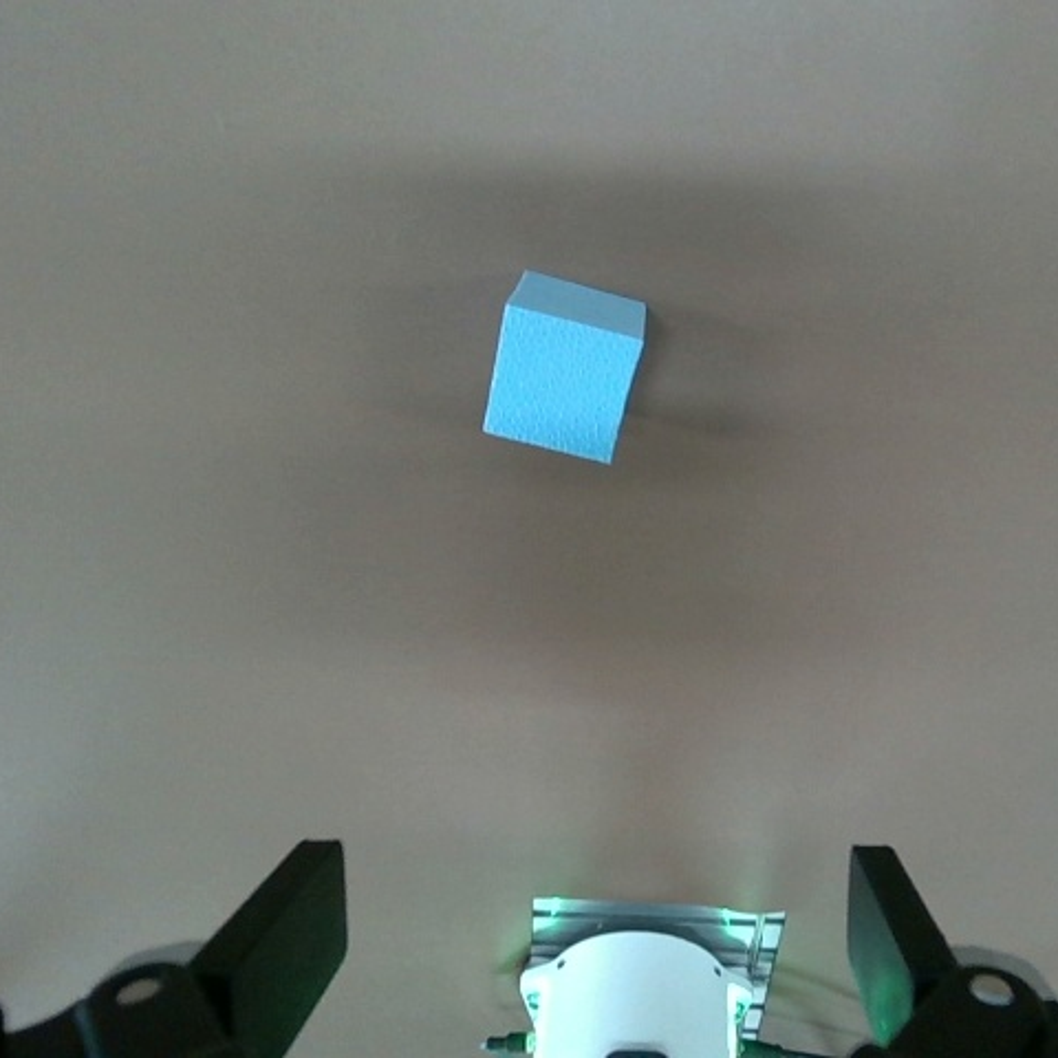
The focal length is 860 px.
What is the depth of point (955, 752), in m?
0.571
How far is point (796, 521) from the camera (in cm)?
47.8
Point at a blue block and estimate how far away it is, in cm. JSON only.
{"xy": [571, 340], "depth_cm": 36.3}
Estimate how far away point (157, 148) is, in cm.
37.8
